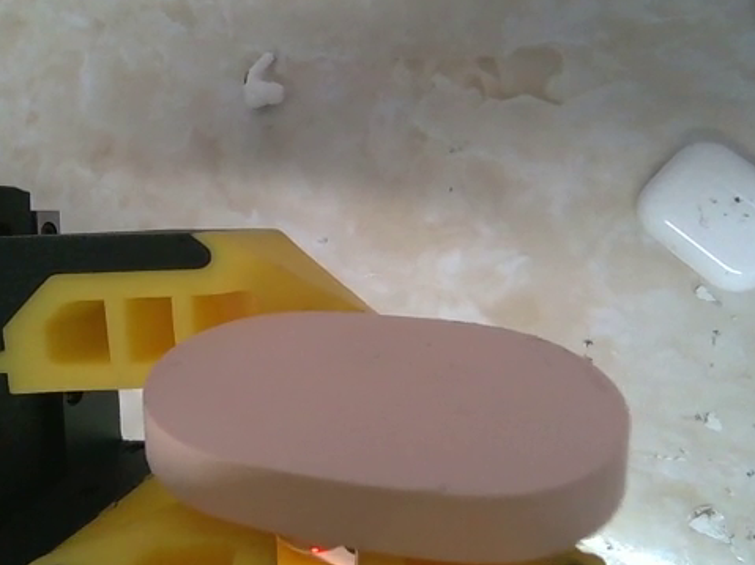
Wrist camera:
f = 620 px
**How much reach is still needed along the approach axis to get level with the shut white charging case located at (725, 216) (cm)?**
Roughly 15.8 cm

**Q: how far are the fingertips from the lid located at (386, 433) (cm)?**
Roughly 3.4 cm

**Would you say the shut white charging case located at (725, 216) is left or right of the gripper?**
Right

